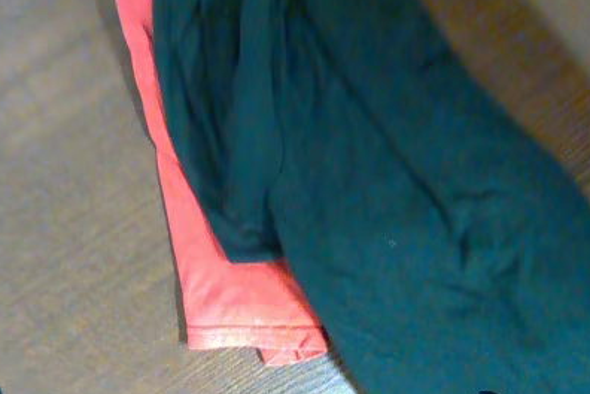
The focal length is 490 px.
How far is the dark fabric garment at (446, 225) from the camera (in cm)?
34.8
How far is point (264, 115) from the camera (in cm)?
31.7
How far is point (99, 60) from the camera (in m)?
0.374
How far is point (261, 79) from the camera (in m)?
0.321
